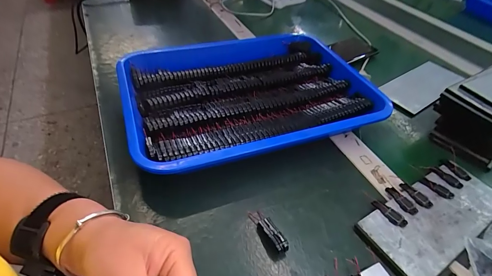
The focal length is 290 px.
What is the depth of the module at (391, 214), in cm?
32.2
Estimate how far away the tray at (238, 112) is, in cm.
44.0
